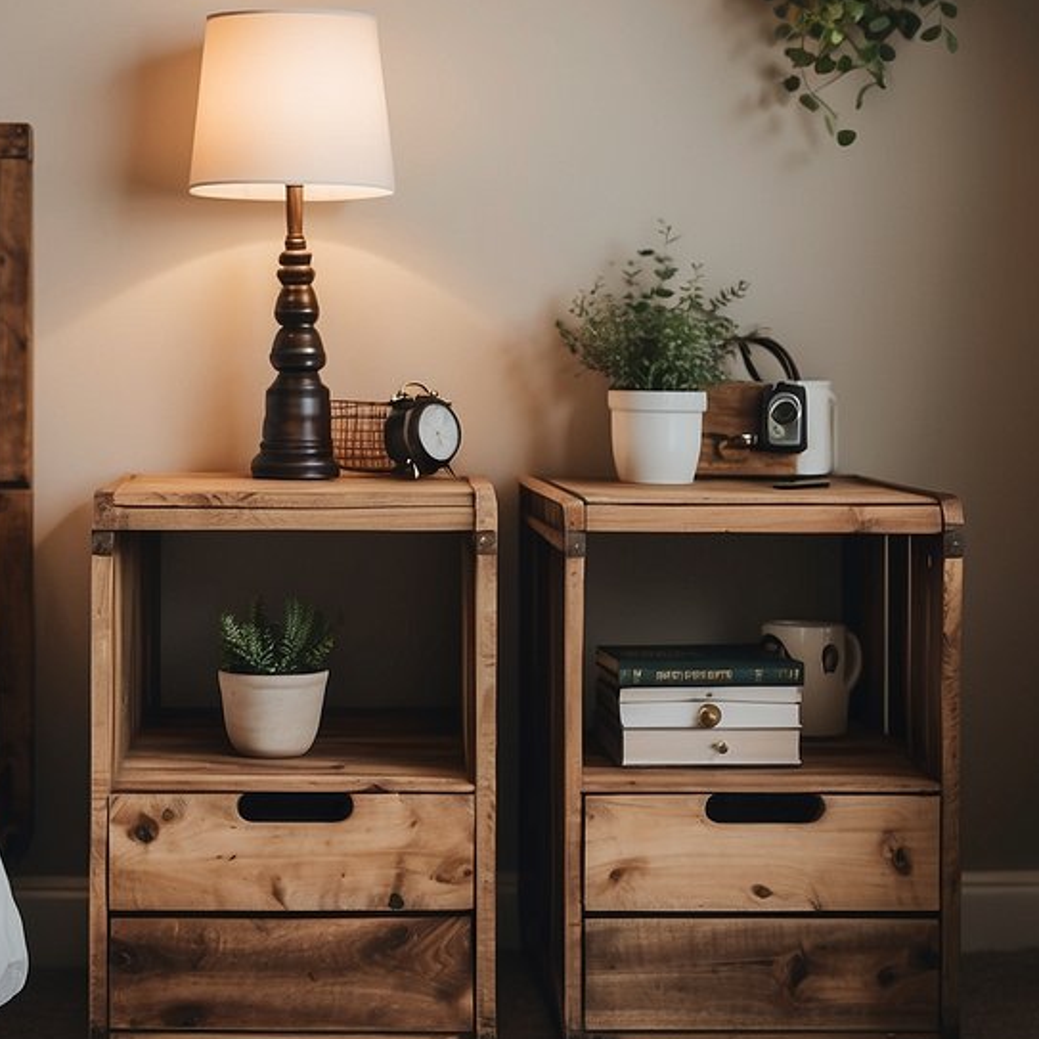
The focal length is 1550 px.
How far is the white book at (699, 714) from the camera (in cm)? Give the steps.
Edge pixels: (617, 714), (800, 714)
True size ≈ 26.6 cm
Apparent size = 800 - 617 = 183 px
Distance = focal length × true size / apparent size = 1550 × 26.6 / 183 = 225.3 cm
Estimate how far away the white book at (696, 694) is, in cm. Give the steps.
Edge pixels: (614, 695), (801, 695)
True size ≈ 27.1 cm
Apparent size = 801 - 614 = 187 px
Distance = focal length × true size / apparent size = 1550 × 27.1 / 187 = 224.6 cm
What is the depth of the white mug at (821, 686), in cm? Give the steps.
Edge pixels: (791, 619), (839, 736)
True size ≈ 19.7 cm
Apparent size = √((839 - 791)² + (736 - 619)²) = 126 px
Distance = focal length × true size / apparent size = 1550 × 19.7 / 126 = 242.3 cm
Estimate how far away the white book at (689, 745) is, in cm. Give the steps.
Edge pixels: (603, 747), (800, 748)
True size ≈ 28.5 cm
Apparent size = √((800 - 603)² + (748 - 747)²) = 197 px
Distance = focal length × true size / apparent size = 1550 × 28.5 / 197 = 224.2 cm
